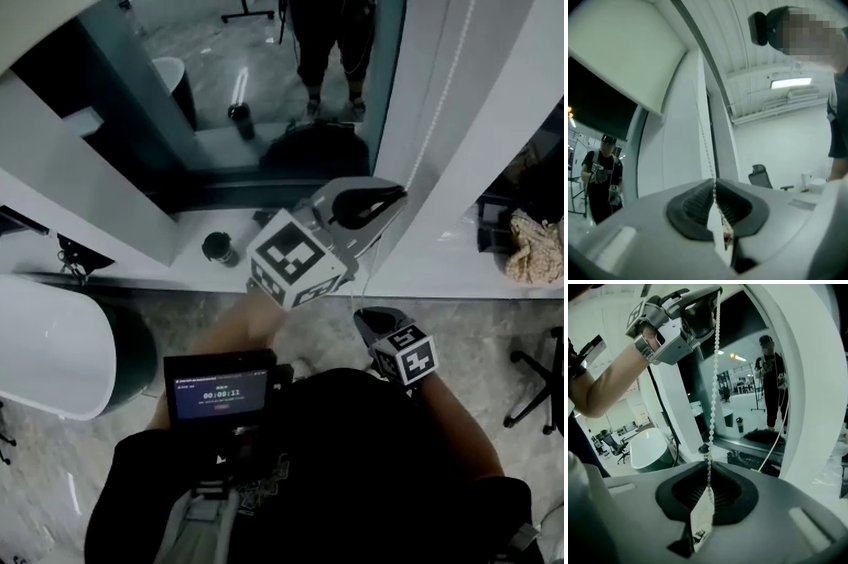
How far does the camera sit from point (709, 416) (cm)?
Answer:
About 100.8 centimeters
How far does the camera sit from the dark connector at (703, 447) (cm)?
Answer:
About 57.5 centimeters
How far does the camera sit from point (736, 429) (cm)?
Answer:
About 100.5 centimeters
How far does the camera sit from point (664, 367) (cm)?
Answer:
About 56.1 centimeters
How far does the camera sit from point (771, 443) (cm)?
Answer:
About 54.8 centimeters
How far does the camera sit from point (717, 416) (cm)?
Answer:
About 100.7 centimeters
